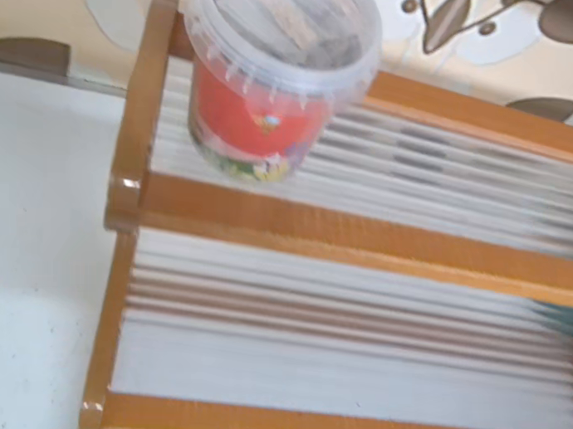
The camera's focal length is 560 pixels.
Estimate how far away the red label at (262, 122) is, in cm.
20.6
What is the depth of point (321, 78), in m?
0.178
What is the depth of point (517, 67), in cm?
61.3
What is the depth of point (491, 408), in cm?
53.8
